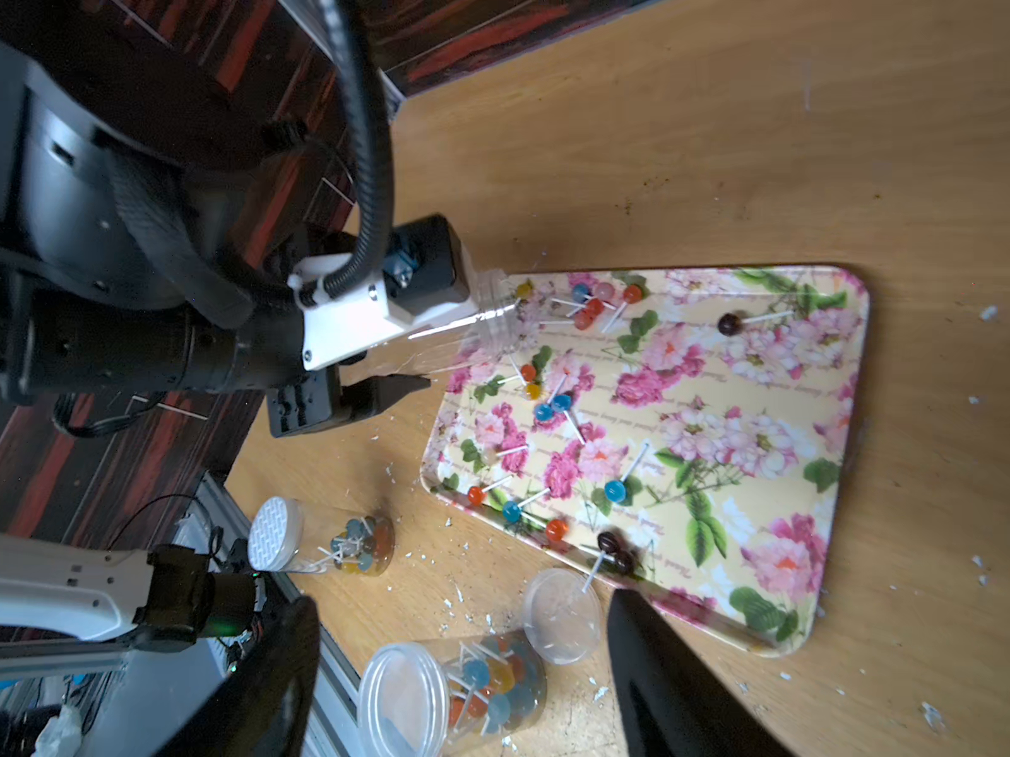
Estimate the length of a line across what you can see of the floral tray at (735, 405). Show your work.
Actual size ≈ 29.2 cm
Edge pixels: (445, 396), (840, 468)
Apparent size = sqrt((840 - 445)^2 + (468 - 396)^2) = 402 px
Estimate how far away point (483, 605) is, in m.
0.335
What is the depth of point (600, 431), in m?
0.318
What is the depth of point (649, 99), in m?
0.404
